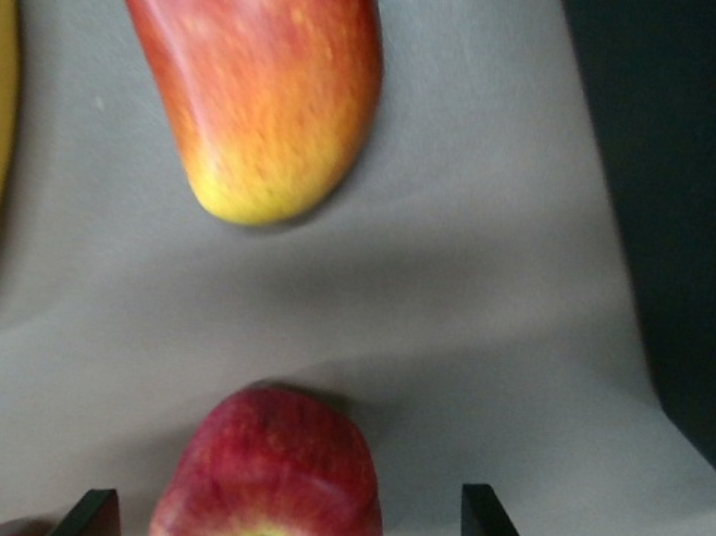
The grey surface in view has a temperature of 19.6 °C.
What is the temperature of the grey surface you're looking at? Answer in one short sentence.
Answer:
The grey surface is at 19.6 °C.
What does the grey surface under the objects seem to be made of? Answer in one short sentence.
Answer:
It looks like smooth plastic or a similar matte material.
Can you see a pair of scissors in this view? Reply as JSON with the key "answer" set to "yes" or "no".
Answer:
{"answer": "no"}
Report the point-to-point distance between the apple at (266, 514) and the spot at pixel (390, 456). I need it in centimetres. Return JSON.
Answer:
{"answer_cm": 6.9}
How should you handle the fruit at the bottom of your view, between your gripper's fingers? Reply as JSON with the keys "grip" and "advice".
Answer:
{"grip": "gentle", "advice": "Close the fingers slowly around its sides and squeeze only enough to hold it, so it doesn't bruise or roll away."}
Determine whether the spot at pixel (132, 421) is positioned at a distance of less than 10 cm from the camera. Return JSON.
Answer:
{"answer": false}
